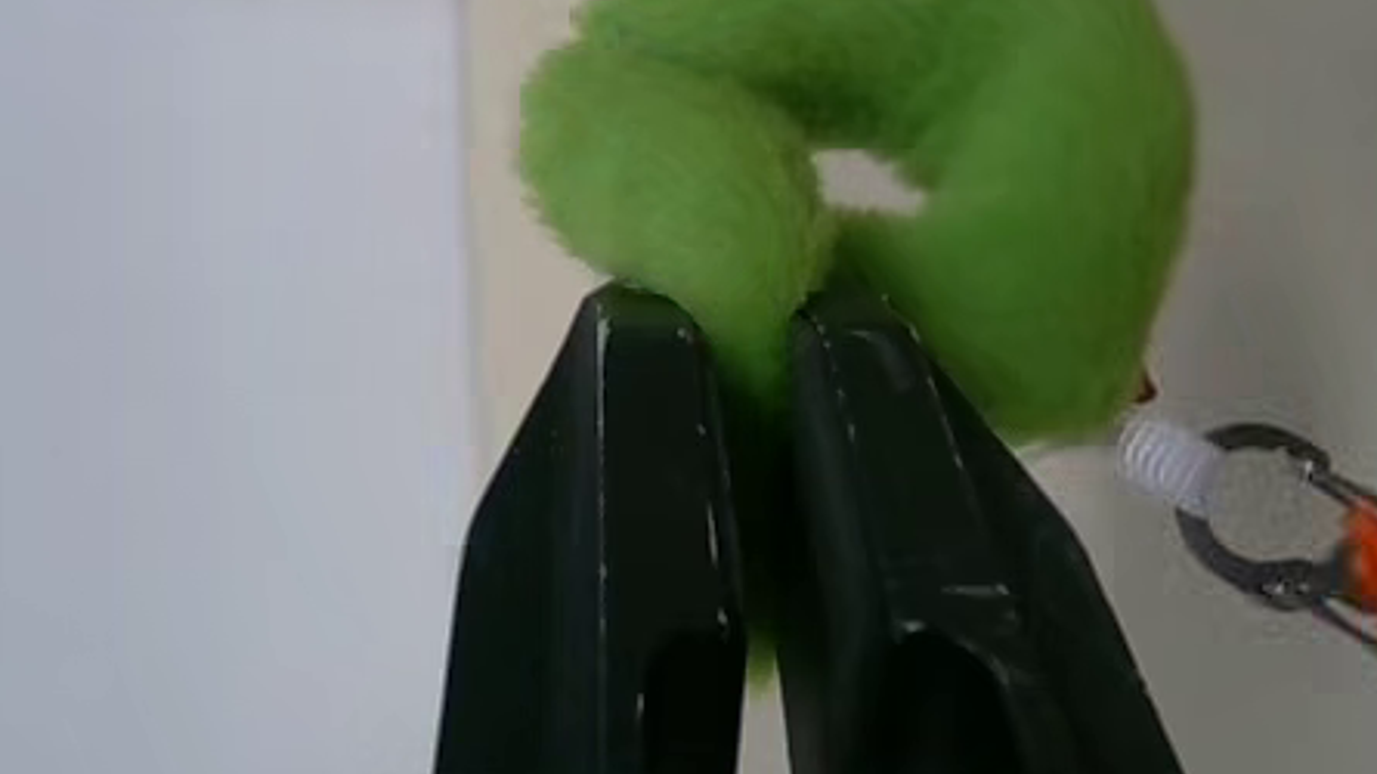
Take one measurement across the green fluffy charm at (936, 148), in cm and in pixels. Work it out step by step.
Actual span: about 5.2 cm
Edge pixels: (526, 107), (1191, 174)
Apparent span = sqrt((1191 - 526)^2 + (174 - 107)^2) = 668 px
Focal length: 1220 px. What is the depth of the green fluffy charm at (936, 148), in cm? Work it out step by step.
Depth = focal length * actual span / apparent span = 1220 * 5.2 / 668 = 9.5 cm
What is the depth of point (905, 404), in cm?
7.1
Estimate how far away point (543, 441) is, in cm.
7.4
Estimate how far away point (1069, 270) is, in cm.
9.1
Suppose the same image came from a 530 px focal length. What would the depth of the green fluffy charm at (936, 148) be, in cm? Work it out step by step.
Depth = focal length * actual span / apparent span = 530 * 5.2 / 668 = 4.1 cm
